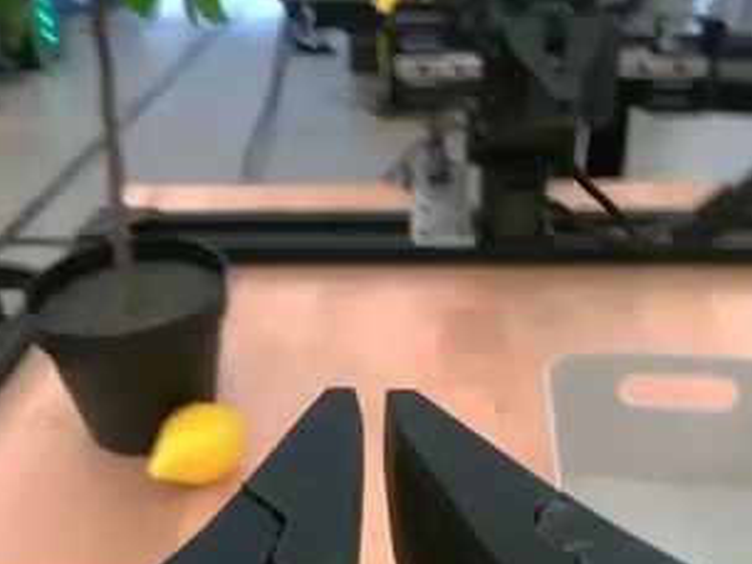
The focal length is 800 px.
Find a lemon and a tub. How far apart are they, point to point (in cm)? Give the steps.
Lemon: pixel (194, 446), depth: about 44.1 cm
Tub: pixel (693, 434), depth: about 41.3 cm
Difference in the image plane: about 26.3 cm
Depth difference = 44.1 - 41.3 = 2.8 cm
Straight-line distance = sqrt(difference in the image plane^2 + depth difference^2) = sqrt(26.3^2 + 2.8^2) = 26.4 cm
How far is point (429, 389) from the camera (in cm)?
52.9
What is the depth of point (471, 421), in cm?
49.7
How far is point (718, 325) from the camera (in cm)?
57.2
